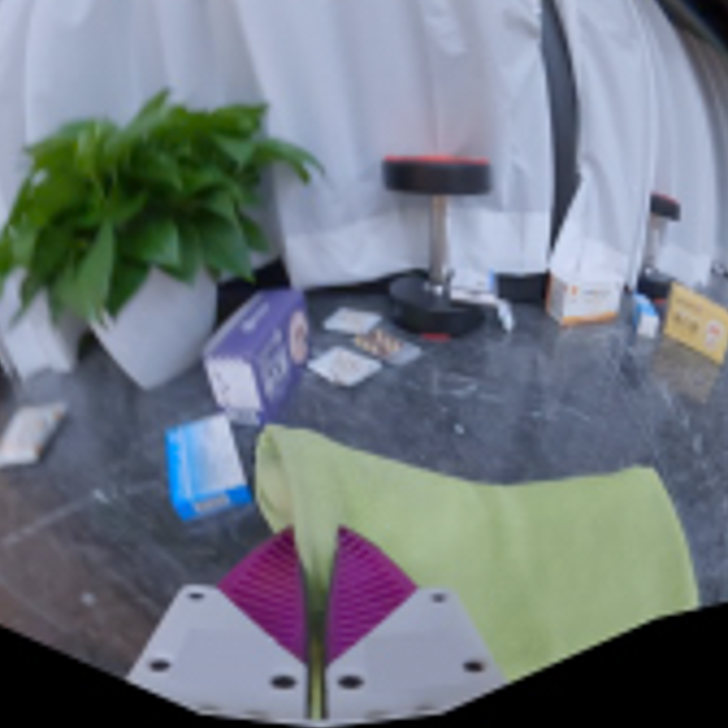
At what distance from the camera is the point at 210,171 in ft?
1.131

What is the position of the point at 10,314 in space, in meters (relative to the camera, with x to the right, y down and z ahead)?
(-0.629, -0.104, 0.451)

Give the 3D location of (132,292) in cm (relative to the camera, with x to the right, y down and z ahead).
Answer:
(-23.3, -7.7, 33.0)

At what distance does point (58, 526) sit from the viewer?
0.894 ft

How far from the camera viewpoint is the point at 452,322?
55.1 centimetres

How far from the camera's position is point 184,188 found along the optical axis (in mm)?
314

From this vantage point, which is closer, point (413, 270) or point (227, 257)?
point (227, 257)

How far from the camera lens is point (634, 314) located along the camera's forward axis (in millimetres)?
628

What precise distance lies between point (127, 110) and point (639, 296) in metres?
1.045

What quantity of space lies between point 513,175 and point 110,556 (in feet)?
2.435

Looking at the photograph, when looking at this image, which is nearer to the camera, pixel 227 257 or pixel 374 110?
pixel 227 257

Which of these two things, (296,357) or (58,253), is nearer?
(58,253)

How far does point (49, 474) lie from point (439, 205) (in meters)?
0.656

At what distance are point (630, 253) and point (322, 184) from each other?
0.611m

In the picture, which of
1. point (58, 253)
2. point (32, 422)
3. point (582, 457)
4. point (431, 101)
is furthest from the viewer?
point (431, 101)

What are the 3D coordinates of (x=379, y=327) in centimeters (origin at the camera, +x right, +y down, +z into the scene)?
(2.5, -5.8, 59.4)

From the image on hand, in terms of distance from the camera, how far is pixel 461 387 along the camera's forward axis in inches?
18.12

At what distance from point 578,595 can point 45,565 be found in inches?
18.68

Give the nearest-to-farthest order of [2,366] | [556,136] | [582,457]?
1. [582,457]
2. [556,136]
3. [2,366]

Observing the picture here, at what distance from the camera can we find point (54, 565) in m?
0.232

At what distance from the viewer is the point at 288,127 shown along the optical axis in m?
0.454

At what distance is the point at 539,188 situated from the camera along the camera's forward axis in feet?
1.763

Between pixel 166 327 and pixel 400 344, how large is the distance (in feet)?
1.079
